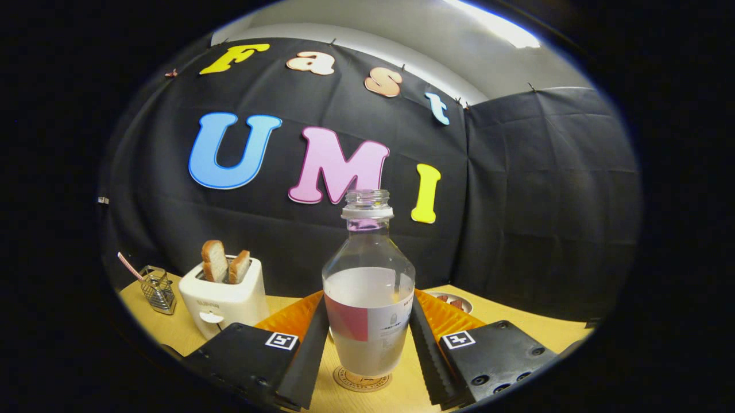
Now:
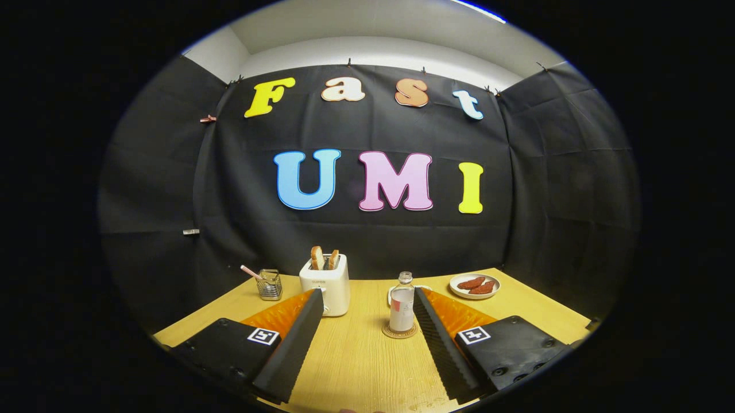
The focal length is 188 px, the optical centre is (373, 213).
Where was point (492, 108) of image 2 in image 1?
[458, 118]
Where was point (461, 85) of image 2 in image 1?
[434, 90]
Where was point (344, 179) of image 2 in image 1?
[277, 155]
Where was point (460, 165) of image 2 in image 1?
[418, 166]
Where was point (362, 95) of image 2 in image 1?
[330, 71]
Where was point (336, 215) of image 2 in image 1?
[256, 202]
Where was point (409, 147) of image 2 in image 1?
[365, 134]
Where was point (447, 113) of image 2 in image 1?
[414, 111]
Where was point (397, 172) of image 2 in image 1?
[346, 158]
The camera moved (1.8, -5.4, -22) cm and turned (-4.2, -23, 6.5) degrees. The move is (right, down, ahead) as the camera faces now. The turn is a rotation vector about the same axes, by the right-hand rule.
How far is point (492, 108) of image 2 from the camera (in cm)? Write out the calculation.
In image 1: (458, 118)
Lens distortion: too large to triangulate
Estimated depth ≈ 93.5 cm
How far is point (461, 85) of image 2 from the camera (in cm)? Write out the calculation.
In image 1: (434, 90)
Lens distortion: too large to triangulate
Estimated depth ≈ 89.9 cm
